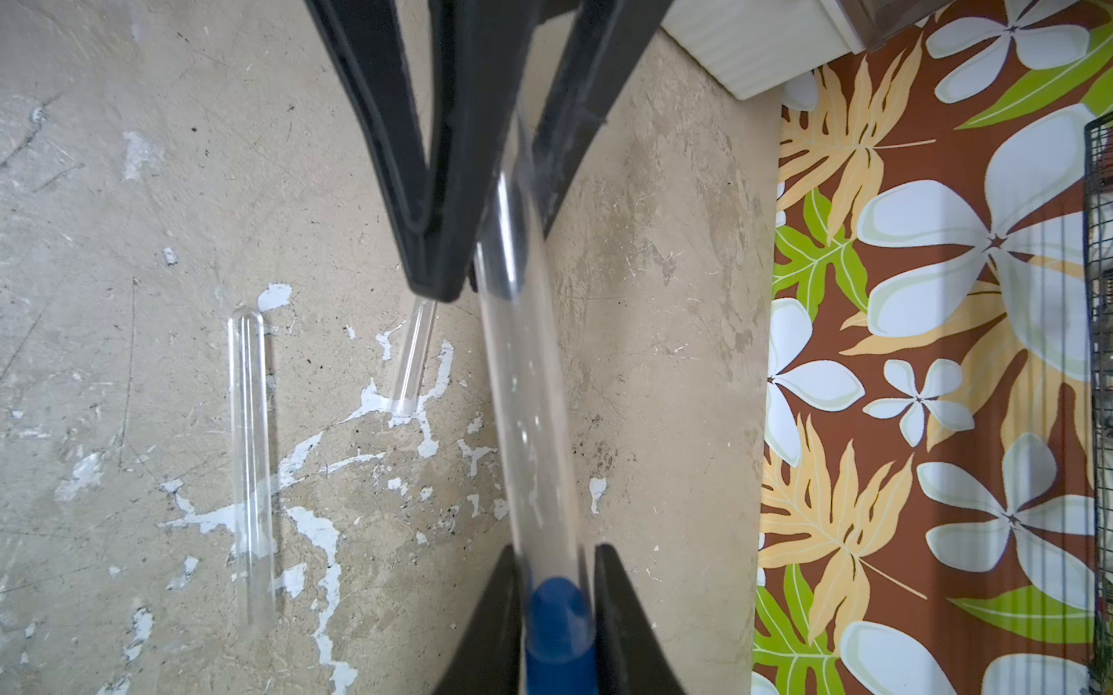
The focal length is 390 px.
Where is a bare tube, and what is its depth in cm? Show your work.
Position in the image: (245, 324)
Endpoints: (245, 307), (258, 635)
Span in pixels = √((258 − 245)² + (635 − 307)²) = 328 px
True span ≈ 15.6 cm
Depth = focal length × true span / span in pixels = 390 × 15.6 / 328 = 18.5 cm
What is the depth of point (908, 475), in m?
0.455
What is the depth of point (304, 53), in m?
0.213
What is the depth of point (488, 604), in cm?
7.3
